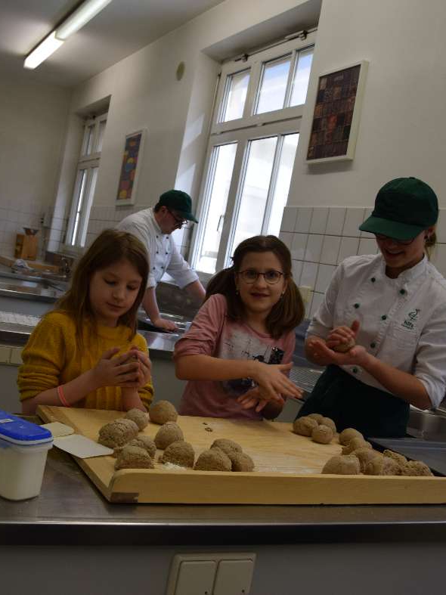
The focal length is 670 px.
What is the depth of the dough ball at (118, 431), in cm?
105.4
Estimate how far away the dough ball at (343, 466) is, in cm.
107.9
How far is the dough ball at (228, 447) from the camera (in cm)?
107.6
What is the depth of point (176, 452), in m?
1.019
